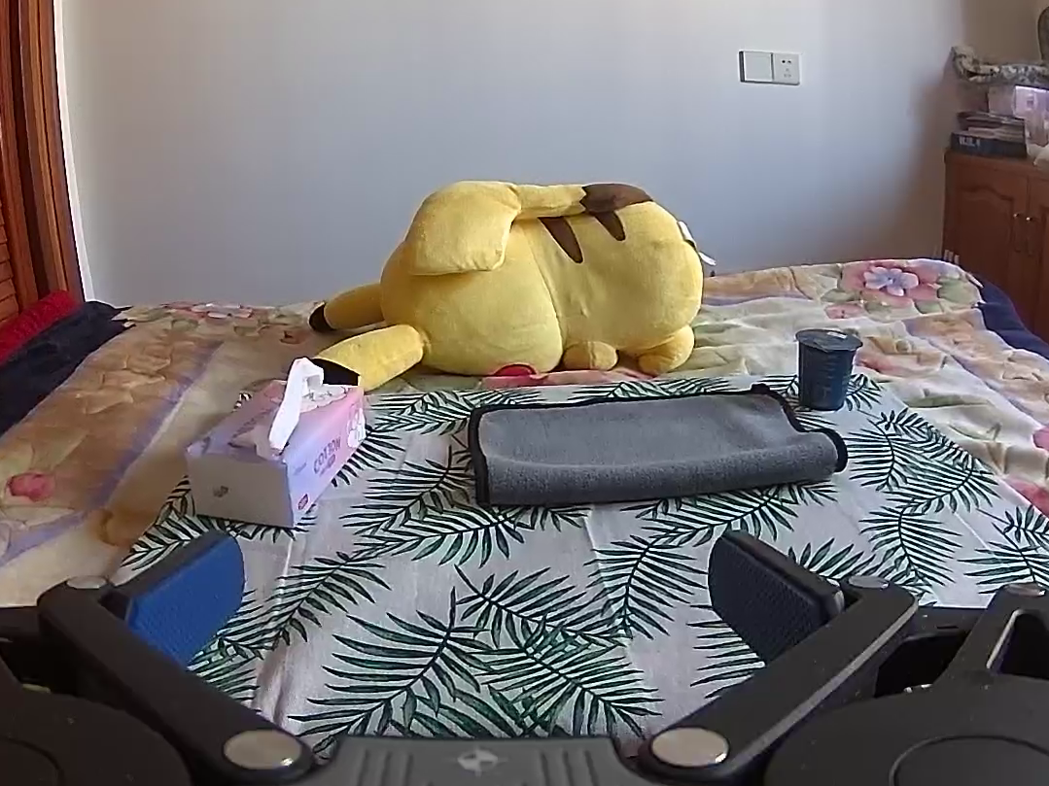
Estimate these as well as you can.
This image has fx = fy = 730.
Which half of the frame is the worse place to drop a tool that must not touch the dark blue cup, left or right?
right

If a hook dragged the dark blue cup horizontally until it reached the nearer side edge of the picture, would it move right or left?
right

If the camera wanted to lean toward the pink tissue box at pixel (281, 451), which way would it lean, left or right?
left

